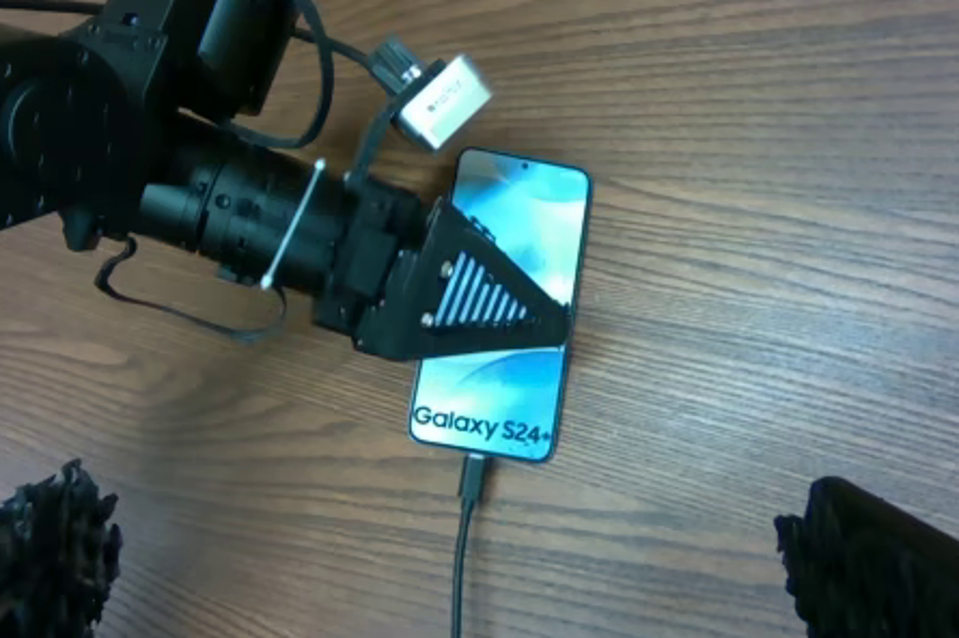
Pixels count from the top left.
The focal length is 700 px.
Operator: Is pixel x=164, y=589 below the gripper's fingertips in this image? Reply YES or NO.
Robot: YES
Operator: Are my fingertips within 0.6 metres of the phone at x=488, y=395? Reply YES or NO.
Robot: YES
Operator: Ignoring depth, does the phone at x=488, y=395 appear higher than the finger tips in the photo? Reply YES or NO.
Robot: YES
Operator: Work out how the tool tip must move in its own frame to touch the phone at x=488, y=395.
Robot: right by 0.010 metres, down by 0.141 metres, forward by 0.222 metres
